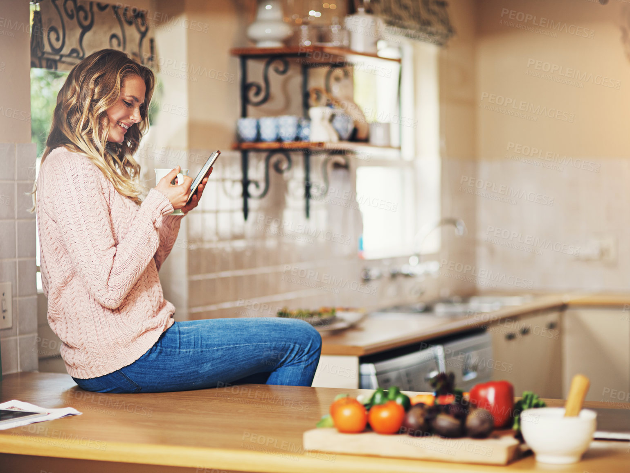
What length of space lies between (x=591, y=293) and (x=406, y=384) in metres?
1.83

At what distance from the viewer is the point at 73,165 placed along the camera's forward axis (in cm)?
174

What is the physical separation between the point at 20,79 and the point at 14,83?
0.02 meters

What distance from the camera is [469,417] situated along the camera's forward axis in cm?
131

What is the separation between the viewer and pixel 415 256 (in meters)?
3.97

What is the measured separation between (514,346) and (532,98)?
1569 millimetres

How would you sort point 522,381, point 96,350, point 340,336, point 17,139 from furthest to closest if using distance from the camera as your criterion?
1. point 522,381
2. point 340,336
3. point 17,139
4. point 96,350

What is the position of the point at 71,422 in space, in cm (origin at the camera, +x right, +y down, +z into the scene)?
(-51, 39, 161)

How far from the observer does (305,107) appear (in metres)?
3.26

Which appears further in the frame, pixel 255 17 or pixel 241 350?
pixel 255 17

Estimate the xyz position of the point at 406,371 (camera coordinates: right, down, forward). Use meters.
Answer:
(0.33, 0.48, 2.75)

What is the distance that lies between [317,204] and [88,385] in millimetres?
1699

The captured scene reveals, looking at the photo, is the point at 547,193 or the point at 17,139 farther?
the point at 547,193

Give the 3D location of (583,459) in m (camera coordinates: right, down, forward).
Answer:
(0.45, 0.38, 1.31)

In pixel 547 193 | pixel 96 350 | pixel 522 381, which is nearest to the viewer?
pixel 96 350

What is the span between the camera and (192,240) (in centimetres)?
280

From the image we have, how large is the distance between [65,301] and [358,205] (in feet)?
6.59

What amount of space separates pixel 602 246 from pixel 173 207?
10.4 feet

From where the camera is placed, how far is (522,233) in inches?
176

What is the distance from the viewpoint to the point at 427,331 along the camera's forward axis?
2.92 meters

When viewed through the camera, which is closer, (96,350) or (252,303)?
(96,350)

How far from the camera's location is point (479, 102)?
4.58m

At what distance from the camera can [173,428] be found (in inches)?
60.7
